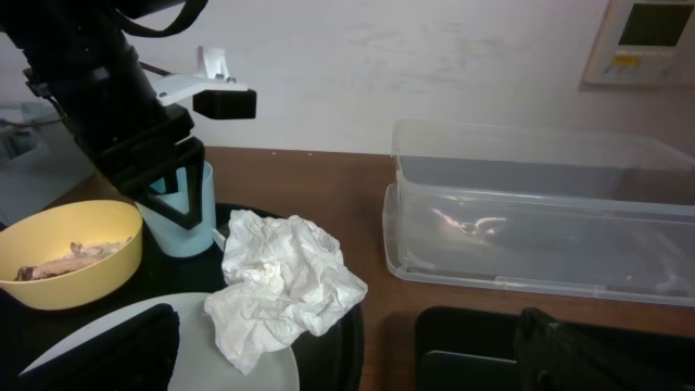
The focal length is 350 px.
> If the camera image were mistakenly flipped horizontally, would the light-blue cup appear to the left or right of the gripper?
A) left
B) right
B)
> If this photo were placed immediately to the right of another photo, would the light-blue cup be closer to the join than to this photo's outer edge?
A) yes
B) no
A)
